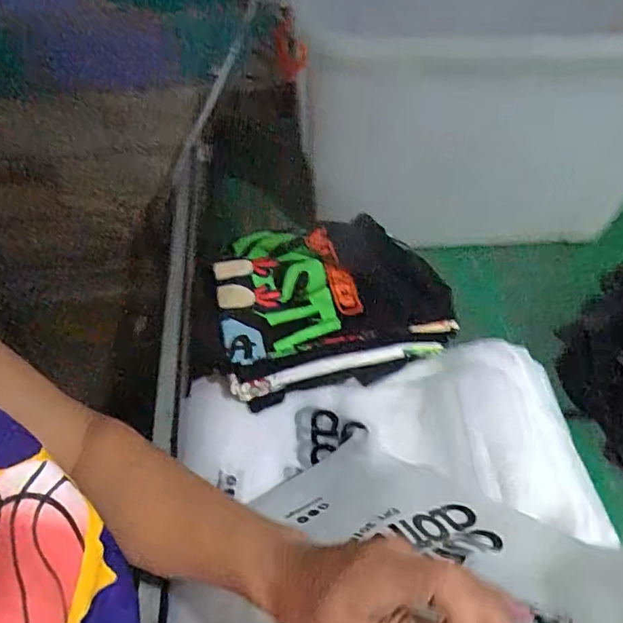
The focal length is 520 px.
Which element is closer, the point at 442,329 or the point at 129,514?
the point at 129,514

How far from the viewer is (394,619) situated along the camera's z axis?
25.8 centimetres

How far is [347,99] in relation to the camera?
37.30 inches

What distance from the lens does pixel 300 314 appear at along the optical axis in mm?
605

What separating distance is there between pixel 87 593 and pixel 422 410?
0.387 m

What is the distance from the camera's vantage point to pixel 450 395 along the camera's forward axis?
600 millimetres

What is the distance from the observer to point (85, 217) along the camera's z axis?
0.749 metres

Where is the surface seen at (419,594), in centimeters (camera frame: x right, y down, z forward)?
(5.2, 13.8, 25.4)

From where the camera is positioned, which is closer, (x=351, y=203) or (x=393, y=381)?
(x=393, y=381)

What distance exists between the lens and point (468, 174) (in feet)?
3.141

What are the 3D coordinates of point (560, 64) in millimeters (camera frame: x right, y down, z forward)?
(314, -311, 657)

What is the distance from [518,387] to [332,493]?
0.241 meters

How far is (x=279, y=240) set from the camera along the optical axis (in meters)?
0.678

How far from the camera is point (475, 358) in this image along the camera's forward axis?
0.621 m

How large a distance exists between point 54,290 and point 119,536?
1.482 ft

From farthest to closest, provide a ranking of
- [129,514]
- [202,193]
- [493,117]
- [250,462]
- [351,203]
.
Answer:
1. [351,203]
2. [202,193]
3. [493,117]
4. [250,462]
5. [129,514]

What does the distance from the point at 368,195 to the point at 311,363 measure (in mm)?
633

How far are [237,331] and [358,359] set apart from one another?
144 millimetres

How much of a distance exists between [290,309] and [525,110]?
470 millimetres

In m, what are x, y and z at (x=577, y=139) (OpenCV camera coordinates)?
(0.417, -0.269, 0.818)

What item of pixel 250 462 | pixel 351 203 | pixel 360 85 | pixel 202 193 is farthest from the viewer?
pixel 351 203

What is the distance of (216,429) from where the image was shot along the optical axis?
603 mm
